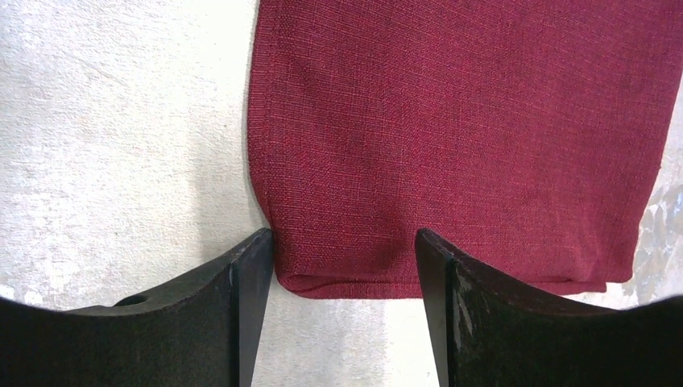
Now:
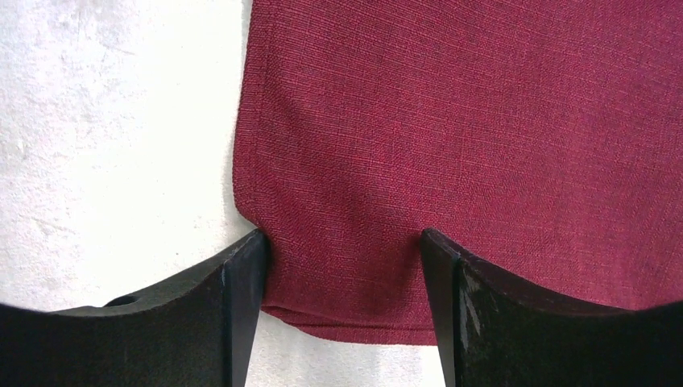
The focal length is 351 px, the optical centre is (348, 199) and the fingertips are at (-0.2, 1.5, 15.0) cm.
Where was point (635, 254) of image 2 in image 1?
[598, 206]
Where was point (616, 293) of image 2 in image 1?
[585, 241]
